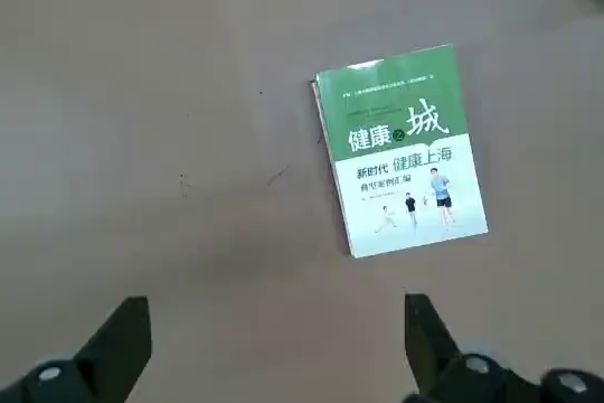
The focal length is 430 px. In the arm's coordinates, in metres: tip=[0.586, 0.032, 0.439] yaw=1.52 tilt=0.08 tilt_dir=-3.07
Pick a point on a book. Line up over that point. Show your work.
Book: at (390, 112)
Where the gripper would land: (302, 173)
Offset right in the image ≈ 0.111 m
Offset up in the image ≈ 0.080 m
Image right, in the arm's axes = (cos(yaw), sin(yaw)) = (cos(1.52), sin(1.52)) = (0.051, 0.999)
Image up, in the arm's axes = (-sin(yaw), cos(yaw)) = (-0.999, 0.051)
Move = offset right · image right + offset up · image up = 0.111 · (0.051, 0.999) + 0.080 · (-0.999, 0.051) = (-0.074, 0.115) m
New position = tip + move = (0.586, 0.032) + (-0.074, 0.115) = (0.512, 0.147) m
Distance to move = √((-0.074)² + 0.115²) = 0.137 m
Lined up before moving (within 0.02 m)? 0.137 ≥ 0.02, so no
